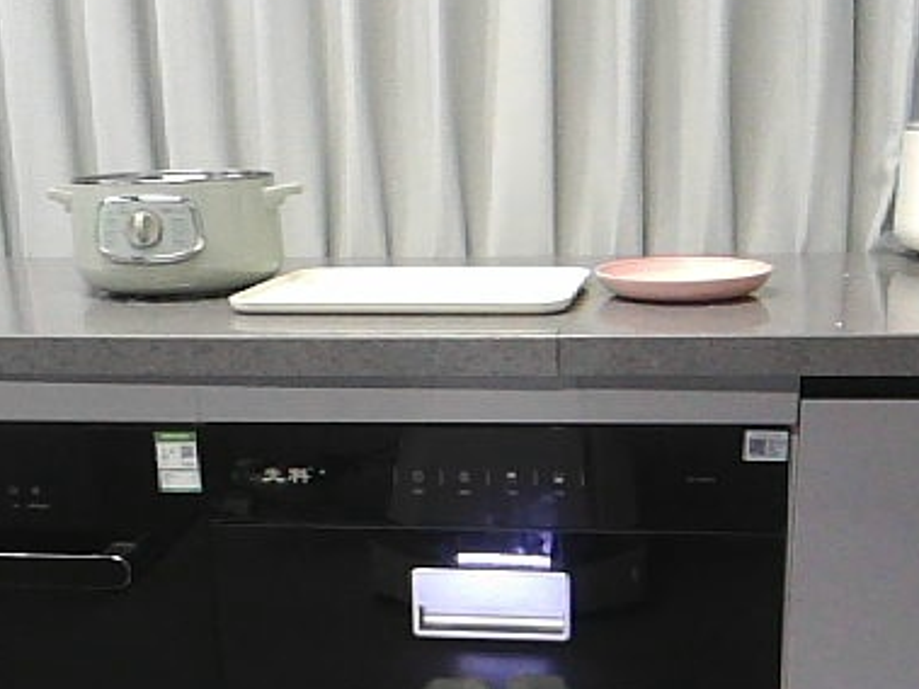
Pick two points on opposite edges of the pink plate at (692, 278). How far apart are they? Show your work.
True size ≈ 18.2 cm
Edge pixels: (597, 278), (767, 278)
Size in the image = 767 - 597 = 170 px
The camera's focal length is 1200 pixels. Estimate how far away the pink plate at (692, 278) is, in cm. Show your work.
Depth = focal length * true size / size in the image = 1200 * 18.2 / 170 = 128.5 cm
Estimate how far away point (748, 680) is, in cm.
123.2
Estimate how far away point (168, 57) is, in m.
1.744
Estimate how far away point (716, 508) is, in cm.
118.2
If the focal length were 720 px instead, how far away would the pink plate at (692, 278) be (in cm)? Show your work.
Depth = focal length * true size / size in the image = 720 * 18.2 / 170 = 77.1 cm
